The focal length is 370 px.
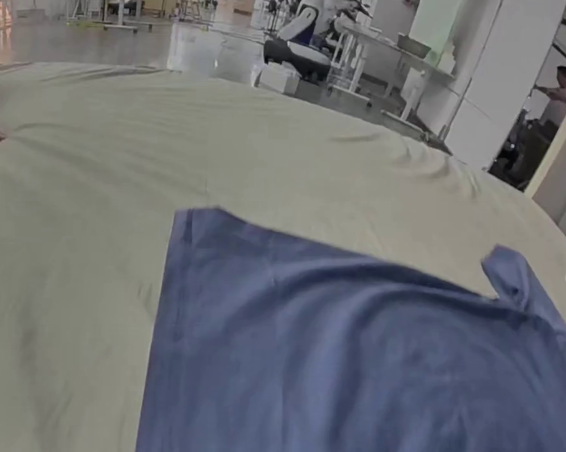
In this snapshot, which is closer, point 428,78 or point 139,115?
point 139,115

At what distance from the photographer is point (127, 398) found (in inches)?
7.56

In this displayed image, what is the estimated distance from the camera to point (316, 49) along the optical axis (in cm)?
390.0

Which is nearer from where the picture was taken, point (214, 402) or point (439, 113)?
point (214, 402)

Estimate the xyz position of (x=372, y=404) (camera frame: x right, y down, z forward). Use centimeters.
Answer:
(7.5, 13.1, 25.7)

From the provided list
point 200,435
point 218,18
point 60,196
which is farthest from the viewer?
point 218,18

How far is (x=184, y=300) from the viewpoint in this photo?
0.891ft

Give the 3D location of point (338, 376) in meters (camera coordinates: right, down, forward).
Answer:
(0.047, 0.113, 0.267)

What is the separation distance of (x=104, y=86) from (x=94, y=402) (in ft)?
2.237

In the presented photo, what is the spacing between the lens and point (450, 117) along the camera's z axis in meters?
3.457

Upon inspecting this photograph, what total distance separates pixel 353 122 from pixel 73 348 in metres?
0.858

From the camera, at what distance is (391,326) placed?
1.113 feet

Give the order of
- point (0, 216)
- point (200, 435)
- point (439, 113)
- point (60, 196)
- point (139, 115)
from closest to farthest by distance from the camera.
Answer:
point (200, 435) → point (0, 216) → point (60, 196) → point (139, 115) → point (439, 113)

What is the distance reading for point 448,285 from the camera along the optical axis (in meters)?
0.432

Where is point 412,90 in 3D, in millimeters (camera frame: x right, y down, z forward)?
(1571, -1652, 4162)

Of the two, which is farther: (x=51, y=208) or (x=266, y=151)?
(x=266, y=151)

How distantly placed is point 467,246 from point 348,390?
0.417m

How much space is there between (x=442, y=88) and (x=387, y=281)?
159.02 inches

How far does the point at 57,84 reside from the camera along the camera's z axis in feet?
2.135

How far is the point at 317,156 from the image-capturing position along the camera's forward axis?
2.053 feet

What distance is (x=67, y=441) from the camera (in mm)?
155

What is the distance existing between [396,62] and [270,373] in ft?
17.649

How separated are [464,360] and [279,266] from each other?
0.219m
